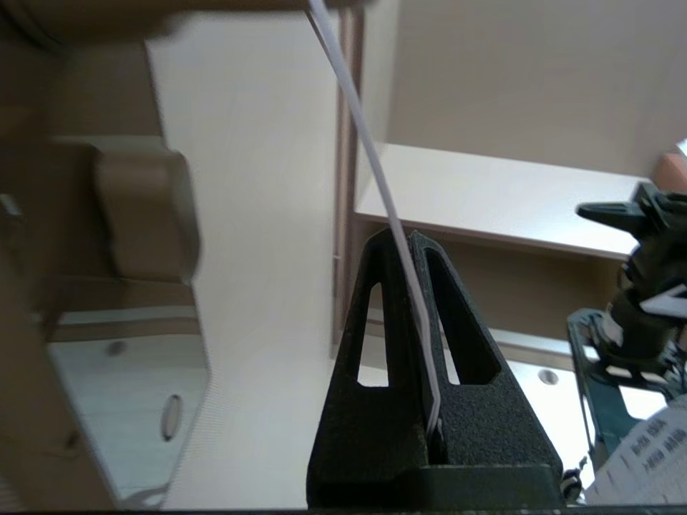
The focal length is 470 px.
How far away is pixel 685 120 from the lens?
120.1 cm

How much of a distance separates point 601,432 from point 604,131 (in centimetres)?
102.5

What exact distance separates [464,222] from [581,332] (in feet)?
1.69

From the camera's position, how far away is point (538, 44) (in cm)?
117.0

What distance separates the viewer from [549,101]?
125.6 cm

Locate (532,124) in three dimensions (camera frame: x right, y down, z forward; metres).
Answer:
(0.547, -0.383, 1.313)

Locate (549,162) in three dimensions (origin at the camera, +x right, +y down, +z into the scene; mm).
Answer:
(626, -289, 1373)

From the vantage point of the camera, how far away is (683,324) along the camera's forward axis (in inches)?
21.96

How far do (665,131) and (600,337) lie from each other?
3.020 feet

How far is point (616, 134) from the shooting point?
1270 millimetres

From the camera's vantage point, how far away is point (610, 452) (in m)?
0.51

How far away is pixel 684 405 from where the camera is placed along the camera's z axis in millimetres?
326

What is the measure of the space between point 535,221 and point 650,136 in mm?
459

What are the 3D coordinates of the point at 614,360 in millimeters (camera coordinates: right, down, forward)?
(370, 141, 611)

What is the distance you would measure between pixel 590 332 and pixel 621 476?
251 millimetres

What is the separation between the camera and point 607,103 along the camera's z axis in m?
1.22

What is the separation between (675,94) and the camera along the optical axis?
45.77 inches
